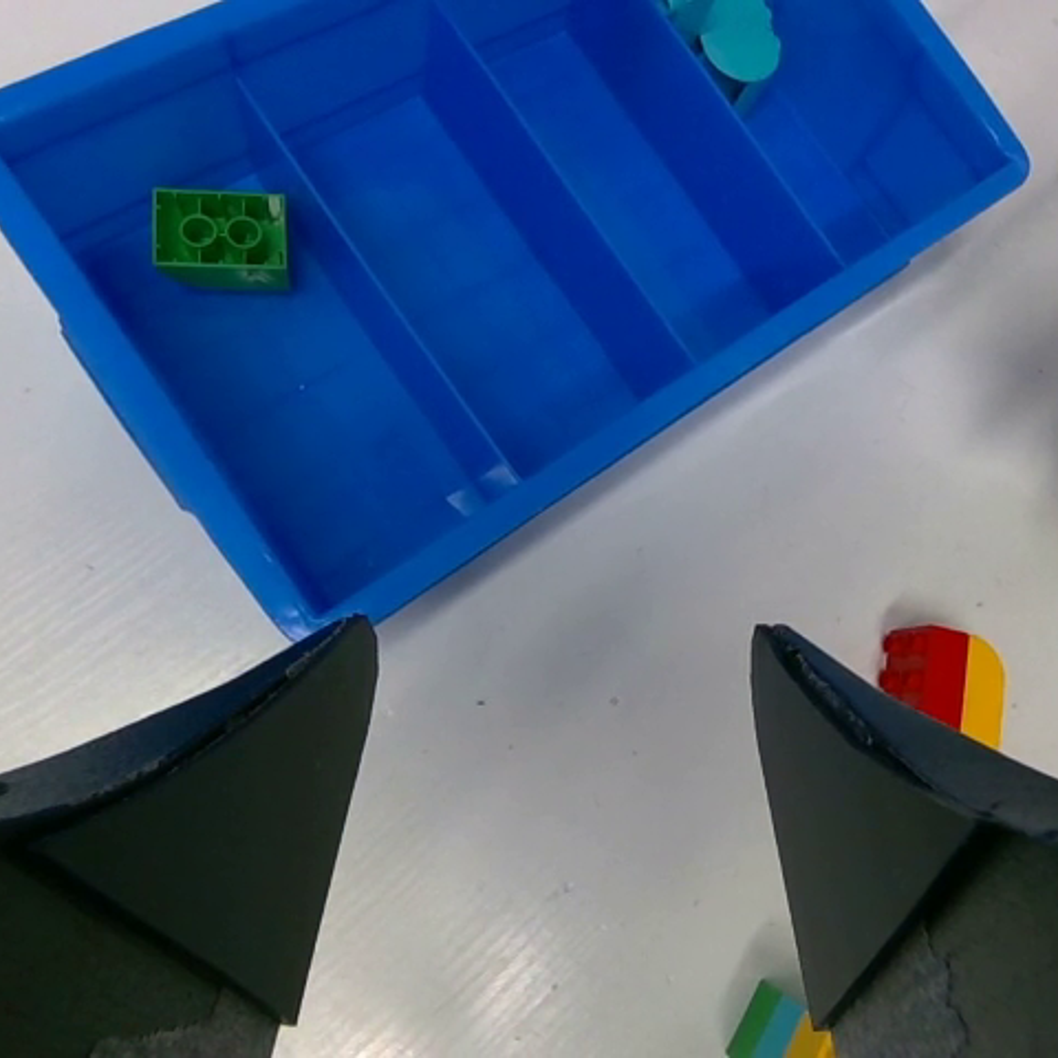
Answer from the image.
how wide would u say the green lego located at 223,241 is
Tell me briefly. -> About 4.8 cm.
